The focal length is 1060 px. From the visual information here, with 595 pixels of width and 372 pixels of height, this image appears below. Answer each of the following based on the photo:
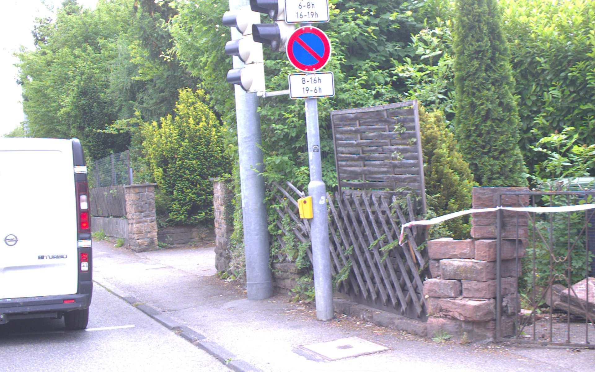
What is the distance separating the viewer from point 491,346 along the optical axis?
791 centimetres

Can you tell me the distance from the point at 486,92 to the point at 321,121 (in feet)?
7.16

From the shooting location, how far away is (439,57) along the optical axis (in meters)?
12.4

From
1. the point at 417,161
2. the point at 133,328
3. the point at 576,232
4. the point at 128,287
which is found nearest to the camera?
the point at 417,161

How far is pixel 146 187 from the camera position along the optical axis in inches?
797

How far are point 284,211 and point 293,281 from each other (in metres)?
0.79

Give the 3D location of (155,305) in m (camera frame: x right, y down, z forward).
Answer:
(-1.61, 1.41, 12.17)

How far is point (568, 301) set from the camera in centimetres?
916

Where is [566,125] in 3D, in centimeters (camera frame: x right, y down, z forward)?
(288, -60, 1127)

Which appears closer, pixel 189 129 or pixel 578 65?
pixel 578 65

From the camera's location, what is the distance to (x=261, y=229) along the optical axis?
11.3 metres

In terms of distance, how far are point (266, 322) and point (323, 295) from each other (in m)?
0.70

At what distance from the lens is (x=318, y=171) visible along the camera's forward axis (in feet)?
36.4

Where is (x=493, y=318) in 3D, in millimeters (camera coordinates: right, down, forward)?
(1454, 993, 7812)

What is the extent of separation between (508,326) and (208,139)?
13.4m

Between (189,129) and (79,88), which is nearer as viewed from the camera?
(189,129)

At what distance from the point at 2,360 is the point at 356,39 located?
16.7 ft

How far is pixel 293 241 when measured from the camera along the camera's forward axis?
1109 centimetres

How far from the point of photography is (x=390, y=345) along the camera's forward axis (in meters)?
8.46

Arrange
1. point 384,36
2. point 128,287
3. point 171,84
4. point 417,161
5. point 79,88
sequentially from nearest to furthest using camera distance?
point 417,161 < point 384,36 < point 128,287 < point 171,84 < point 79,88

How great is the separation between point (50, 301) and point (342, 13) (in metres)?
4.42

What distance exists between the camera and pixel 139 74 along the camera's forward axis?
25476 mm
